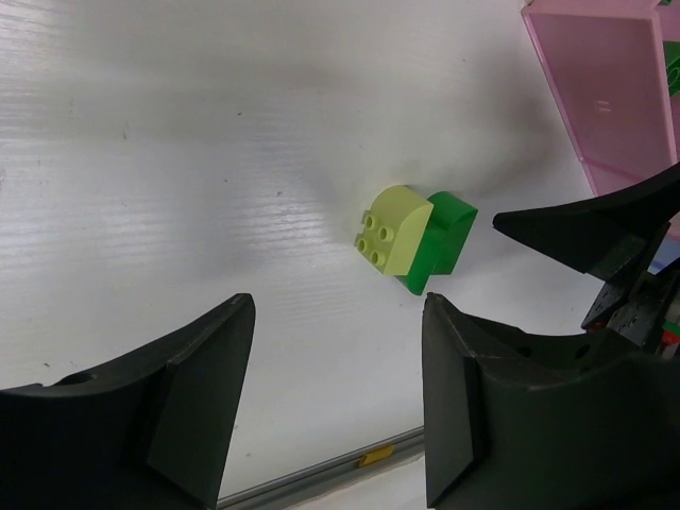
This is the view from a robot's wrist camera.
Is the dark green lego at (452, 218) past the 6 cm mark from the gripper's fingertips when measured in a straight line? Answer yes or no.
yes
In camera terms, the target is the pale yellow-green lego at (395, 222): what left/right, up/down and forward/back move should the dark green lego at (452, 218) make to get there? I need it in centimeters.
left by 3.6 cm, down by 0.4 cm and back by 1.6 cm
